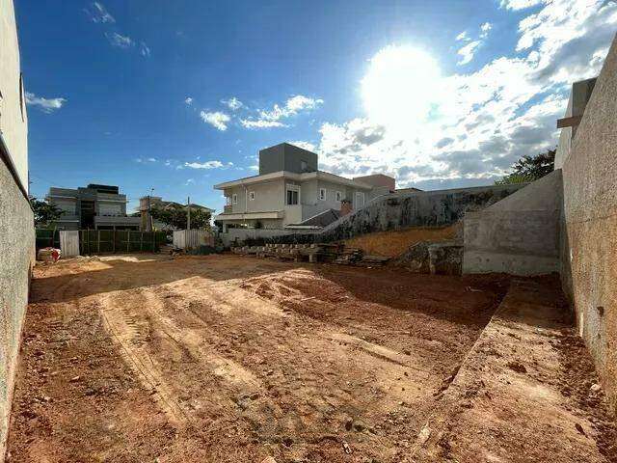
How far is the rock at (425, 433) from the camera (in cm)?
194.7
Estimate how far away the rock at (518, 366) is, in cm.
286.3
